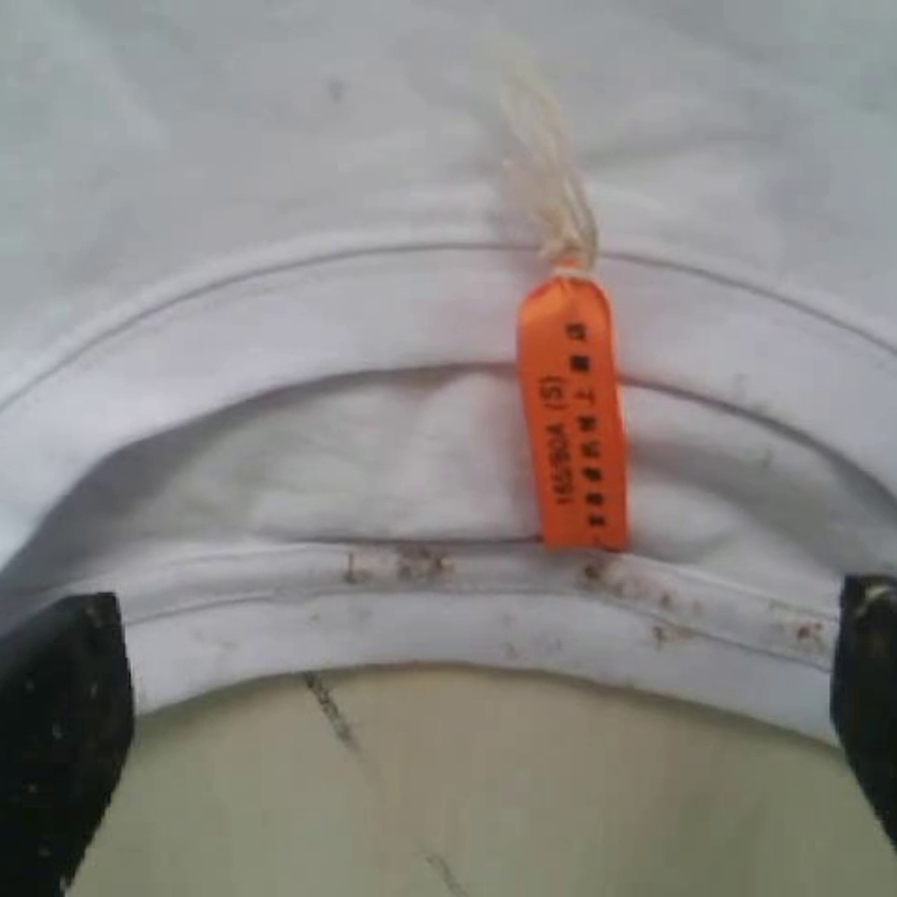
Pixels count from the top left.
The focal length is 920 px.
**Question:** Quick one: left or right to line the gripper up with the orange neck tag at (570, 413)?
**Answer:** right

**Question:** Compared to the orange neck tag at (570, 413), is the collar at (434, 580) more to the left or to the right in this photo?
**Answer:** left

**Question:** The collar at (434, 580) won't move. To reach it, does the orange neck tag at (570, 413) go up or down in the image?
**Answer:** down

